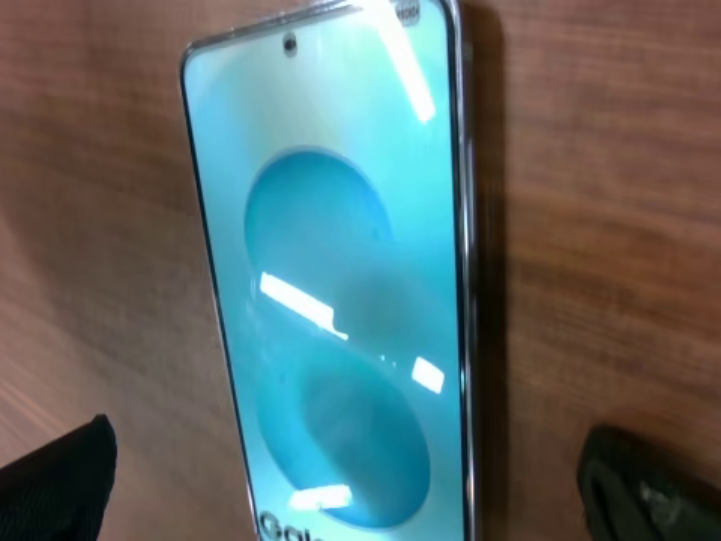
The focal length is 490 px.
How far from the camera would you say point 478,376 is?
10.4 cm

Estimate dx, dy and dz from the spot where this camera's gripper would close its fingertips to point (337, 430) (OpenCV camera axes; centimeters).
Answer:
(-0.3, 0.4, 2.2)

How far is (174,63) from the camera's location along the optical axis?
123mm

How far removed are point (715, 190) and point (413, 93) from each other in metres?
0.051

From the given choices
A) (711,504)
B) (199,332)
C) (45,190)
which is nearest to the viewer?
(711,504)

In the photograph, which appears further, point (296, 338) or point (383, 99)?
point (296, 338)

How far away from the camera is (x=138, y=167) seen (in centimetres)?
14.0

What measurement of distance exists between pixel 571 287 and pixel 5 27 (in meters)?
0.187

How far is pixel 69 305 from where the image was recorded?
18.0 centimetres

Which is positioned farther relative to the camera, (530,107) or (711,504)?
(530,107)

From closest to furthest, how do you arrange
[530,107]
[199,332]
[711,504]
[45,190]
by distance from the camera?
[711,504], [530,107], [199,332], [45,190]

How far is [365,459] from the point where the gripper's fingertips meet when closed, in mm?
22

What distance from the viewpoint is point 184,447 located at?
168 millimetres

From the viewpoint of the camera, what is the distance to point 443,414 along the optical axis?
0.101m

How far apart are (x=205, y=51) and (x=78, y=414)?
0.543ft

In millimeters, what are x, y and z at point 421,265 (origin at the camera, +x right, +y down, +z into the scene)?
(12, -1, 94)

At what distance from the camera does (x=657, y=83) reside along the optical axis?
0.076m

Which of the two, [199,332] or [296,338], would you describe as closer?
[296,338]

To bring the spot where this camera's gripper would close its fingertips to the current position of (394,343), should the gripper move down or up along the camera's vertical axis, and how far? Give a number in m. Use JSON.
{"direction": "up", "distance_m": 0.019}

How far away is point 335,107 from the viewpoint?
0.309 feet

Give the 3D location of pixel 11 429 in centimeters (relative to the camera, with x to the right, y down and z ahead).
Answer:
(-17.8, 8.1, 24.2)

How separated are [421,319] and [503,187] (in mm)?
30

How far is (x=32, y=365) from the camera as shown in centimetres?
21.0

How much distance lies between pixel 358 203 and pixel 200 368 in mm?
86

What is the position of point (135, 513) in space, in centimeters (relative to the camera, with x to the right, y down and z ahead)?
(-9.3, 10.1, 19.9)

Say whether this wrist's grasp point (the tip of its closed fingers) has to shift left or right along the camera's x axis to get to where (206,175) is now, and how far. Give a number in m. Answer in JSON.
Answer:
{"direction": "left", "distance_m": 0.035}
